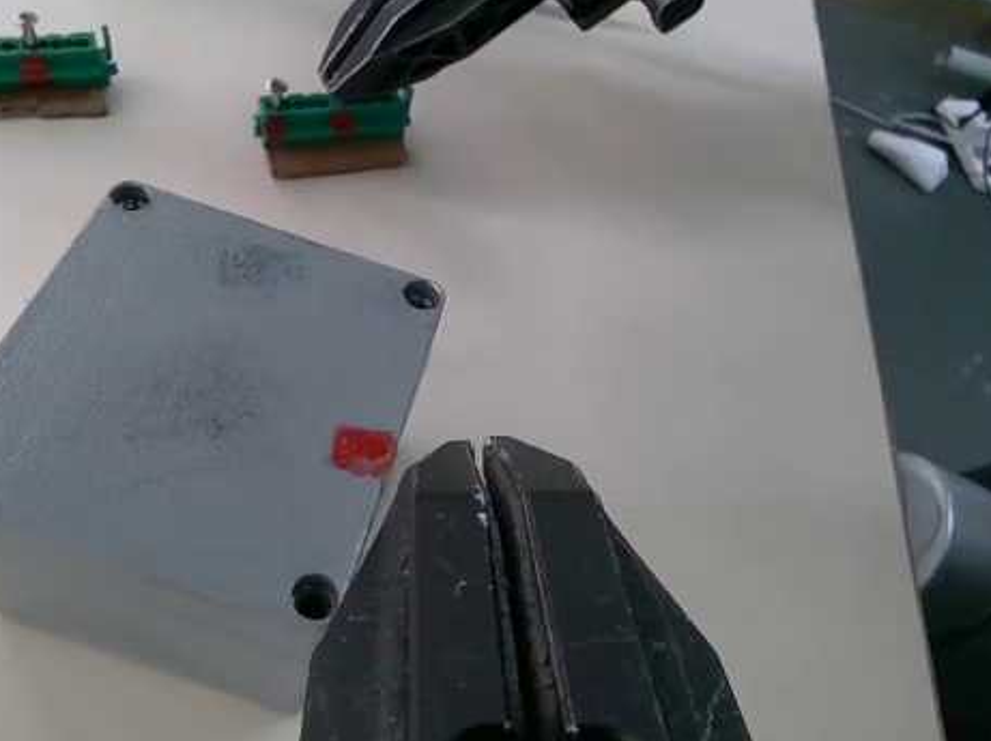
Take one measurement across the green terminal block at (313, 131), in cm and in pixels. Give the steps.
Physical size ≈ 4.5 cm
Edge pixels: (254, 127), (402, 137)
Size in the image = √((402 - 254)² + (137 - 127)²) = 148 px
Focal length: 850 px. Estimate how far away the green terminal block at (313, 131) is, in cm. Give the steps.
Distance = focal length × physical size / size in the image = 850 × 4.5 / 148 = 25.8 cm
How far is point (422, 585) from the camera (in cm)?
6.8
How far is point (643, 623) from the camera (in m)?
0.07
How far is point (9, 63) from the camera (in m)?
0.24
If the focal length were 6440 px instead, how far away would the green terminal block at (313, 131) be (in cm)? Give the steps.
Distance = focal length × physical size / size in the image = 6440 × 4.5 / 148 = 195.8 cm
